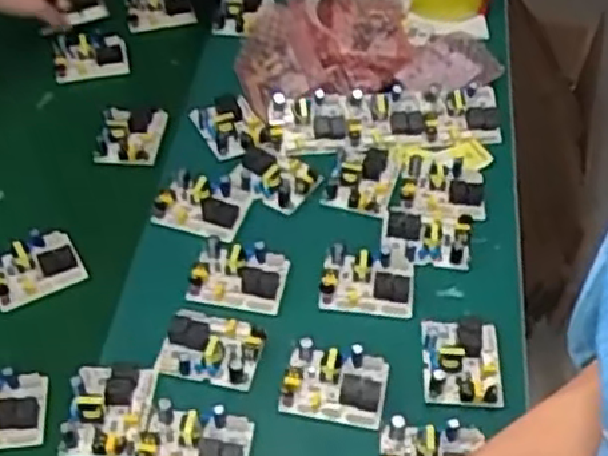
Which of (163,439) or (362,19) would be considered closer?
(163,439)

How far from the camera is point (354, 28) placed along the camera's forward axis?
3.321 ft

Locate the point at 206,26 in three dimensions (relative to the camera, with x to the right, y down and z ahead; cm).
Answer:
(-12.8, -26.5, 117.6)

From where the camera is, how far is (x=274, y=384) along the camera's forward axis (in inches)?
28.73

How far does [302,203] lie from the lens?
88.5cm

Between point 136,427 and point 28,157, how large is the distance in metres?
0.41

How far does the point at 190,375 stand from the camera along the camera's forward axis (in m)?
0.74

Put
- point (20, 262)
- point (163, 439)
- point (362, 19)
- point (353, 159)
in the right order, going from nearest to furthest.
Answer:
point (163, 439)
point (20, 262)
point (353, 159)
point (362, 19)

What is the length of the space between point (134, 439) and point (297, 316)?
0.586 feet

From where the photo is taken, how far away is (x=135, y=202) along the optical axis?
95.7 cm

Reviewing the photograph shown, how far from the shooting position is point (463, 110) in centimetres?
96.6

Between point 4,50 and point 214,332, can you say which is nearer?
point 214,332

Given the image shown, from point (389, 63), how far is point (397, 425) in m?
0.46

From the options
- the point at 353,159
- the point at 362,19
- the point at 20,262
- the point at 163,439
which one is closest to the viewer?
the point at 163,439

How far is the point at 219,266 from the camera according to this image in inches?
32.07

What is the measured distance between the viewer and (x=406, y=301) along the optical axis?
798 mm

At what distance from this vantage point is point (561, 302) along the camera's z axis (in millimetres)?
1440

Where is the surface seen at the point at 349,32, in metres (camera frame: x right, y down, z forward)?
(0.051, -0.221, 1.013)

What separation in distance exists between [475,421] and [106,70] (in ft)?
2.09

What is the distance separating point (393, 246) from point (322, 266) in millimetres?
72

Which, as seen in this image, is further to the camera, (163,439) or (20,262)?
(20,262)

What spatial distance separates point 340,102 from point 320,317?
0.29 meters

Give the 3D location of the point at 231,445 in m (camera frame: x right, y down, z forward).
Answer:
(-0.055, 0.166, 0.679)
